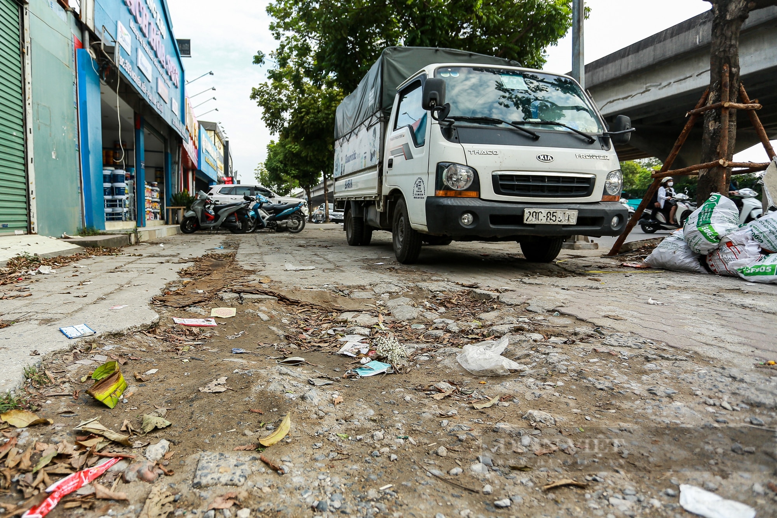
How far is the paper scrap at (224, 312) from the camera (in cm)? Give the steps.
Endpoints: (210, 312), (236, 312)
Actual span ≈ 17.3 cm
Apparent span = 236 − 210 = 26 px
Focal length ≈ 490 px
Distance from the camera = focal length × actual span / apparent span = 490 × 17.3 / 26 = 326.0 cm
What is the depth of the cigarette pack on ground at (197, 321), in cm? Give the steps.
Endpoints: (174, 321), (215, 322)
Actual span ≈ 25.9 cm
Apparent span = √((215 − 174)² + (322 − 321)²) = 41 px
Distance from the camera = focal length × actual span / apparent span = 490 × 25.9 / 41 = 309.5 cm
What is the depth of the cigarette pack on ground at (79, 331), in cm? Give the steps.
Endpoints: (59, 328), (95, 332)
Actual span ≈ 19.3 cm
Apparent span = √((95 − 59)² + (332 − 328)²) = 36 px
Distance from the camera = focal length × actual span / apparent span = 490 × 19.3 / 36 = 262.7 cm
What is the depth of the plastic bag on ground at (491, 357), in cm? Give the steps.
Endpoints: (456, 356), (525, 368)
Actual span ≈ 33.0 cm
Apparent span = √((525 − 456)² + (368 − 356)²) = 70 px
Distance from the camera = focal length × actual span / apparent span = 490 × 33.0 / 70 = 231.0 cm
